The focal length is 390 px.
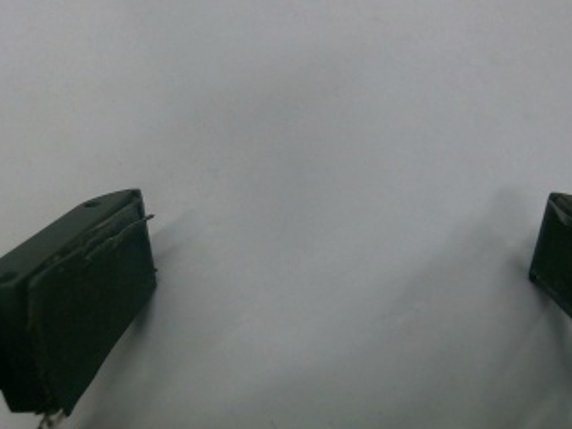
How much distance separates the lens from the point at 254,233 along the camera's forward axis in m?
0.101

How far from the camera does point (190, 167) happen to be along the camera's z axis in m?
0.110

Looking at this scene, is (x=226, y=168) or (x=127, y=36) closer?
(x=226, y=168)

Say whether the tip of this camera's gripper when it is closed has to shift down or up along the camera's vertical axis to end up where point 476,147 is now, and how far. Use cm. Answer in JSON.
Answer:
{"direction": "up", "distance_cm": 2.2}

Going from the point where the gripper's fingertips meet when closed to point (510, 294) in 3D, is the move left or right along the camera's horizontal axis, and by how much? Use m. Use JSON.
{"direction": "right", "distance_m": 0.037}

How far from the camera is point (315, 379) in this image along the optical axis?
0.087 m

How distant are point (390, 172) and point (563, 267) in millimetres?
50

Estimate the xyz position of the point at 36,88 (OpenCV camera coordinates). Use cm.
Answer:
(-7.5, -3.8, 12.2)

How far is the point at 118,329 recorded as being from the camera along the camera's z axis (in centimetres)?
7.8

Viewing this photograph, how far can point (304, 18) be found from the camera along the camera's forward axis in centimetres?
13.3

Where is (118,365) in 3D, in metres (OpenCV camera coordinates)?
(-0.037, 0.034, 0.090)

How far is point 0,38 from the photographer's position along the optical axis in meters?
0.130

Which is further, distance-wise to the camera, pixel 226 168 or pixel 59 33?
pixel 59 33

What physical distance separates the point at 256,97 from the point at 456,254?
74mm

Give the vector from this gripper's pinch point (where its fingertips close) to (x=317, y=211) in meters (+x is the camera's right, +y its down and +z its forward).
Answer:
(-0.010, -0.003, -0.007)

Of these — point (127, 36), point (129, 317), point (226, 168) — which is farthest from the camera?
point (127, 36)

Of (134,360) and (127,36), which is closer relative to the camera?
(134,360)

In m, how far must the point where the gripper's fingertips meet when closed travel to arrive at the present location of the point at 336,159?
0.018

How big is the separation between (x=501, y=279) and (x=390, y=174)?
40 mm

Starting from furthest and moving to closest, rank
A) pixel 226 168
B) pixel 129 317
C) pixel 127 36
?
pixel 127 36 → pixel 226 168 → pixel 129 317

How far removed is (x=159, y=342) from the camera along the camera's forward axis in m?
0.091

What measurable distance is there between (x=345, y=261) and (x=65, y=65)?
106 millimetres

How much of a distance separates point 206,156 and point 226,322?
0.046m

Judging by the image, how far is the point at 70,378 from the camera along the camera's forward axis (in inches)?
2.59

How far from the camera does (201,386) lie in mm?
87

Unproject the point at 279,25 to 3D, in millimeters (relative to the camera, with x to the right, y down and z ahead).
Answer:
(-2, -64, 132)

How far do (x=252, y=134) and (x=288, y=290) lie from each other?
47mm
